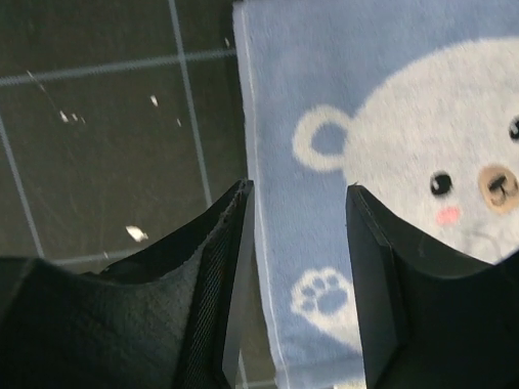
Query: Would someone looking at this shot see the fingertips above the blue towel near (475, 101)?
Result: No.
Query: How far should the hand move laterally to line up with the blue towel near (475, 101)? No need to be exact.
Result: 96 millimetres right.
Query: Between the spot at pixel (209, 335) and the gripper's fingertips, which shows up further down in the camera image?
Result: The spot at pixel (209, 335).
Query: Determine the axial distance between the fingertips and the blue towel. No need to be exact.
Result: 78 millimetres.
